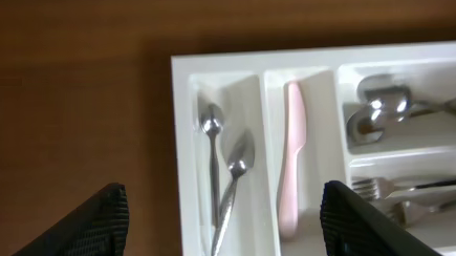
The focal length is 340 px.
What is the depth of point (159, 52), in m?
0.41
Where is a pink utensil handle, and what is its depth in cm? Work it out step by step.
Position in the image: (287, 214)
Edge pixels: (287, 239), (299, 88)
Size in the image = sqrt((299 - 287)^2 + (239 - 88)^2) = 151 px
Real size: about 17.2 cm
Distance = focal length * real size / size in the image = 340 * 17.2 / 151 = 38.7 cm
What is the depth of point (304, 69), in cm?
37.7
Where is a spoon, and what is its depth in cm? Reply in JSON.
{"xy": [241, 157], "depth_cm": 38.2}
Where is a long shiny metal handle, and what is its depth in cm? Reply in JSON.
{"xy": [230, 194], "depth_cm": 39.1}
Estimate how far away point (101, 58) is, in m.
0.41
